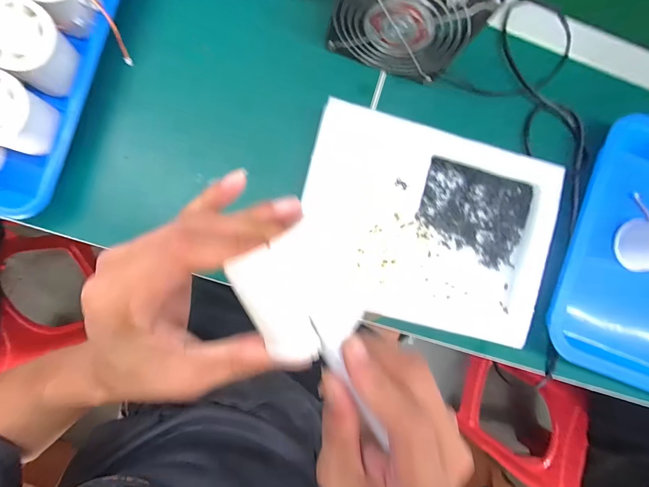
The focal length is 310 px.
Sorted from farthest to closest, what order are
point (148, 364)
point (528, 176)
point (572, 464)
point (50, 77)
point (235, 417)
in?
1. point (572, 464)
2. point (235, 417)
3. point (528, 176)
4. point (50, 77)
5. point (148, 364)

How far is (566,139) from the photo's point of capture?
344 mm

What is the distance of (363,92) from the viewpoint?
33.0cm

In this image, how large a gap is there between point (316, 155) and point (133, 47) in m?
0.204

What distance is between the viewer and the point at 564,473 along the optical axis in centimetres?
72.8

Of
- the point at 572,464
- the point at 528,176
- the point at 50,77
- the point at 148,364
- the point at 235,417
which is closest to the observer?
the point at 148,364

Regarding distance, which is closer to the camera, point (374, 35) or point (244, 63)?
point (374, 35)

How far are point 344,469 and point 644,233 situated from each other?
387 millimetres

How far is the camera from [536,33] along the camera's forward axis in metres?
0.345

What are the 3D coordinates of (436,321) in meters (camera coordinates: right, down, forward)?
(0.113, 0.079, 0.323)

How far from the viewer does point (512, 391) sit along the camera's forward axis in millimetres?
1184

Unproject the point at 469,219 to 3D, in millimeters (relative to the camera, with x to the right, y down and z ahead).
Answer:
(149, -25, 326)

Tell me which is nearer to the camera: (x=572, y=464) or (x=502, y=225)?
(x=502, y=225)

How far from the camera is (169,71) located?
31.3 cm

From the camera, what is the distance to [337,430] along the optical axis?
0.167m

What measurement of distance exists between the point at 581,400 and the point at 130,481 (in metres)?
0.902

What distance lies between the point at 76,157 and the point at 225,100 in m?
0.157

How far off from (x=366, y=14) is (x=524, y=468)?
107.4 centimetres

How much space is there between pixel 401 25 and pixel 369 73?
66 mm

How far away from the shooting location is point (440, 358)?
119.6 centimetres

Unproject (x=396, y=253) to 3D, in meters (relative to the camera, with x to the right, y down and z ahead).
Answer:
(0.070, 0.009, 0.311)

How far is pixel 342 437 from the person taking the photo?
16.8 centimetres

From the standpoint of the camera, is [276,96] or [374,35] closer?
[374,35]
